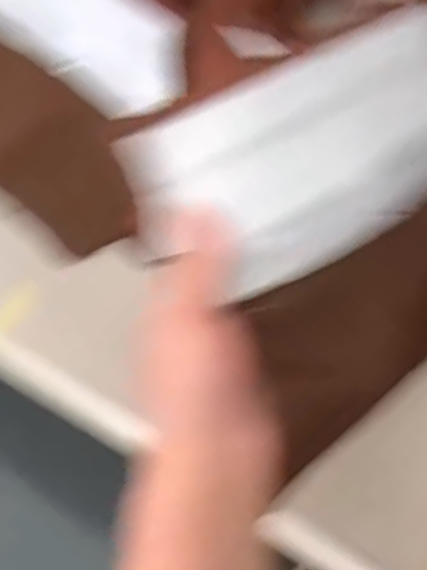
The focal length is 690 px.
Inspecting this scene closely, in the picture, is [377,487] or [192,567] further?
[377,487]

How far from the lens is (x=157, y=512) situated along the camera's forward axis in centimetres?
28.3

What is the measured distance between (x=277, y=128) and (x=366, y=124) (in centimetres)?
5.3

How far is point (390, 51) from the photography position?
14.01 inches

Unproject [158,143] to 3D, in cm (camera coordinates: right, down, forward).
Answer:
(-2.4, -6.3, 31.6)

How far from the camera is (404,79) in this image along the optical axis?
37.0 centimetres

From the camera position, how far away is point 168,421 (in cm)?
29.7

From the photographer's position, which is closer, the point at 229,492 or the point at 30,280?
the point at 229,492

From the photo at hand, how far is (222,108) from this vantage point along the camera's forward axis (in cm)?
32.2

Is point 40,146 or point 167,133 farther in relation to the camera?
point 40,146

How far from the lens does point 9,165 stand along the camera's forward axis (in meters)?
0.637

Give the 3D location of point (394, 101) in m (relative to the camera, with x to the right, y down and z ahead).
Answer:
(0.097, -0.098, 0.365)

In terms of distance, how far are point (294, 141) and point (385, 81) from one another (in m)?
0.066

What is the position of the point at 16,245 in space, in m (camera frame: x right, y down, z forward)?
(-0.164, -0.032, 0.592)

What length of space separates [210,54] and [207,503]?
0.357m

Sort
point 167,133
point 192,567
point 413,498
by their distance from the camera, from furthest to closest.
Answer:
point 413,498
point 167,133
point 192,567

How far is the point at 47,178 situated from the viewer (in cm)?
60.2

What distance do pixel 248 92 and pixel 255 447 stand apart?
163 mm

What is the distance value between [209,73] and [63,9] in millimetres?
130

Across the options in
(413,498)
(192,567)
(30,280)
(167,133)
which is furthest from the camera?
(30,280)

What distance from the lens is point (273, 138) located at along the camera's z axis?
33.0cm

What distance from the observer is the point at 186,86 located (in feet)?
1.759

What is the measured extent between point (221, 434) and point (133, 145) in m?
0.135
